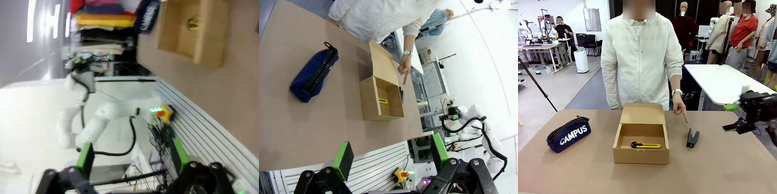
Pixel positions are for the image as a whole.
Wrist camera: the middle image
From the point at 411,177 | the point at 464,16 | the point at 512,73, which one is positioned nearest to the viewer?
the point at 411,177

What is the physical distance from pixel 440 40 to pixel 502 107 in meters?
2.90

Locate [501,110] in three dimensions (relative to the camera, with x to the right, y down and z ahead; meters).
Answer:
(3.172, 0.333, 3.262)

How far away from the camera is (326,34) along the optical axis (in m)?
0.56

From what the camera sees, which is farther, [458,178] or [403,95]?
[403,95]

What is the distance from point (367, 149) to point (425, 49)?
4.27m

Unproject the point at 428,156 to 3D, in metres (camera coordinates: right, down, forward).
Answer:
(0.814, 1.169, 2.748)

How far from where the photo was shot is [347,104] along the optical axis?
57.7 cm

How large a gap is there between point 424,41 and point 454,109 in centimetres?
449.9

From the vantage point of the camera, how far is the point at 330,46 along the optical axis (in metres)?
0.46

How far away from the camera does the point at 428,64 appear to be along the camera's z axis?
13.978ft

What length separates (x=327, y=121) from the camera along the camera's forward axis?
1.547 ft

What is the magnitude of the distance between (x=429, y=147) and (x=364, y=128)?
7.544 ft

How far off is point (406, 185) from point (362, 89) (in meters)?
0.79

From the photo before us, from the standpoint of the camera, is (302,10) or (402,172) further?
(402,172)

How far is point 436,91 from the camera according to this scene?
419.1 centimetres

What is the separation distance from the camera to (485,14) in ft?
11.66

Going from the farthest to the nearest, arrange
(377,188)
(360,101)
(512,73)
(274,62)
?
(512,73)
(377,188)
(360,101)
(274,62)

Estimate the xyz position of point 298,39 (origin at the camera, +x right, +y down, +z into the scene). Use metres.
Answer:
(-0.328, -0.215, 0.429)

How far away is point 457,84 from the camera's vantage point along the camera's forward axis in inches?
160.61

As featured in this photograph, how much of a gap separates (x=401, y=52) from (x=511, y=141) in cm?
406.4

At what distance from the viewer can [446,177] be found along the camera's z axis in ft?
0.29

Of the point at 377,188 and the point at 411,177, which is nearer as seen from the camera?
the point at 377,188
